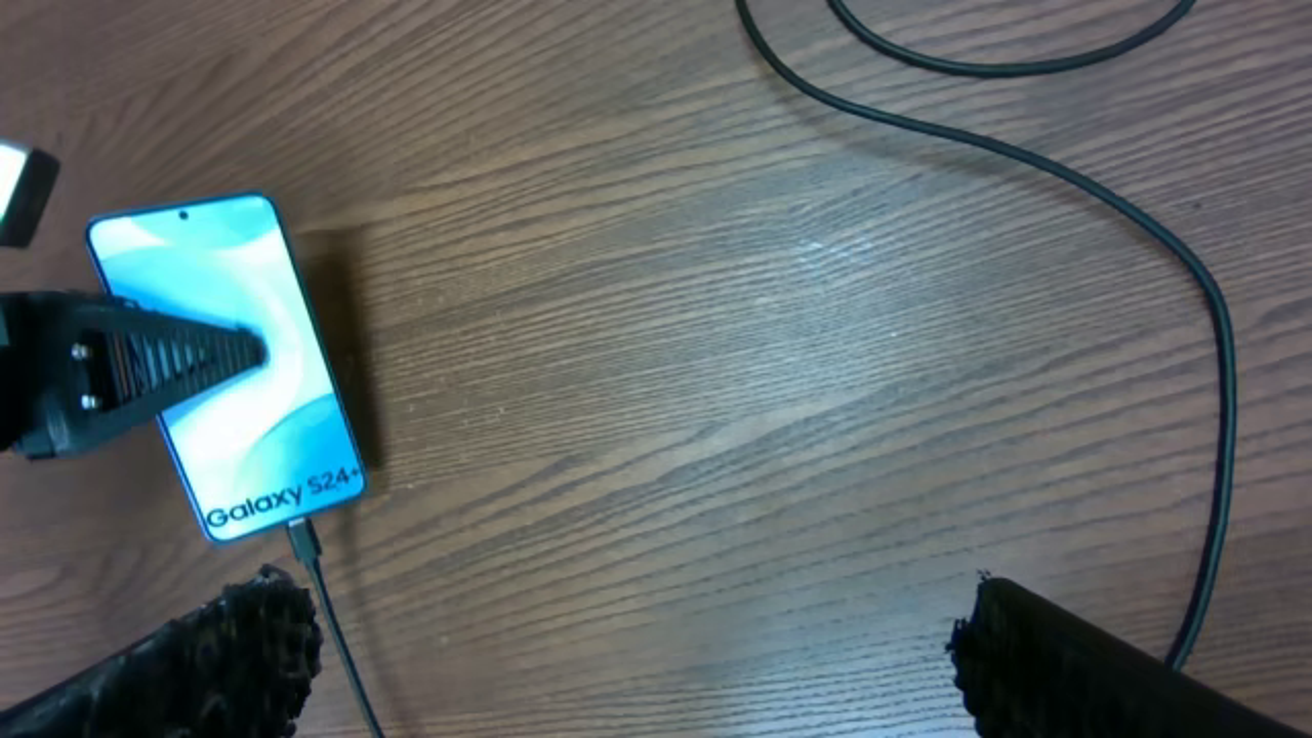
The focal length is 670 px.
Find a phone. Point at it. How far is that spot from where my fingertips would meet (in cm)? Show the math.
Where the fingertips would meet: at (648, 610), depth ~ 9.5 cm
Phone: at (193, 257), depth ~ 29.3 cm
Ahead = object depth - fingertip depth = 29.3 - 9.5 = 19.8 cm
Right of the fingertips ~ -20.2 cm
Down from the fingertips ~ -8.3 cm
Straight-line distance = sqrt(ahead**2 + right**2 + down**2) = sqrt(19.8**2 + (-20.2)**2 + (-8.3)**2) = 29.5 cm
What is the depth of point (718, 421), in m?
0.318
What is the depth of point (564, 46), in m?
0.345
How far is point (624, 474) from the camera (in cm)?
33.0
